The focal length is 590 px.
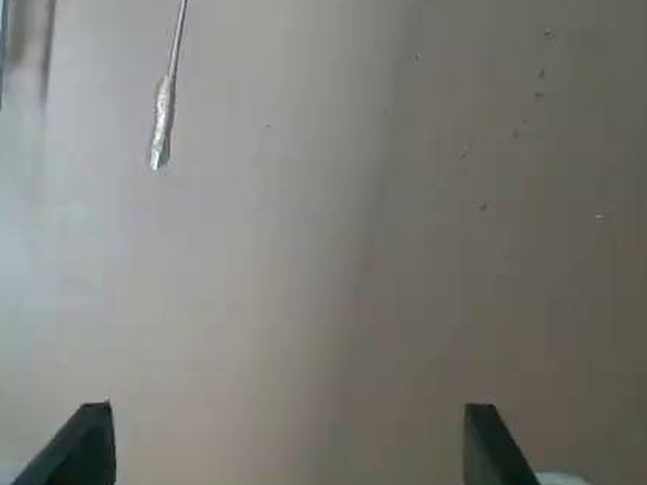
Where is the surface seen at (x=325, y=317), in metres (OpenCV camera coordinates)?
(0.002, 0.076, 0.618)

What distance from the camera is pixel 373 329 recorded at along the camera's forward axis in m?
0.618

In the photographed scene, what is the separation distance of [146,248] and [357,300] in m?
0.223

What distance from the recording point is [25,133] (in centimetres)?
58.8

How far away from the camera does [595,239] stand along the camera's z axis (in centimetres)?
57.9

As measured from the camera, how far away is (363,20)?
1.772ft

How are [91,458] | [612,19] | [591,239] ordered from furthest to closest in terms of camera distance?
[591,239]
[612,19]
[91,458]

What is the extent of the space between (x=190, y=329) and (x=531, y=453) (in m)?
0.385

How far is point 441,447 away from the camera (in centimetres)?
64.7

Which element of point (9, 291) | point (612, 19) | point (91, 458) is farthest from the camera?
point (9, 291)

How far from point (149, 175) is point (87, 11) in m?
0.167

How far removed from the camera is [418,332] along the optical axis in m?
0.616

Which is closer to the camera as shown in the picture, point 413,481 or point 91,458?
point 91,458

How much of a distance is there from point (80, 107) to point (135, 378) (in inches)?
11.45

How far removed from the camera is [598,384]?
0.618 metres

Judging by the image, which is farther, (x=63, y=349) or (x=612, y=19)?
(x=63, y=349)

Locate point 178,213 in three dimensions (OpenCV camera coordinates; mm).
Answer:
(-147, -30, 599)

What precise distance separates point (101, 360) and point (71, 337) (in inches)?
1.60

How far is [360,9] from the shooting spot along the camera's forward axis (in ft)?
1.764

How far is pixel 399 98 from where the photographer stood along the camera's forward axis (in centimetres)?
55.7

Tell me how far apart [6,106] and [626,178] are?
2.008ft

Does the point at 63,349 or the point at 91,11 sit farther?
the point at 63,349

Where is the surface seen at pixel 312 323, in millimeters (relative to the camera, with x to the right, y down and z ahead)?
(-11, 83, 620)
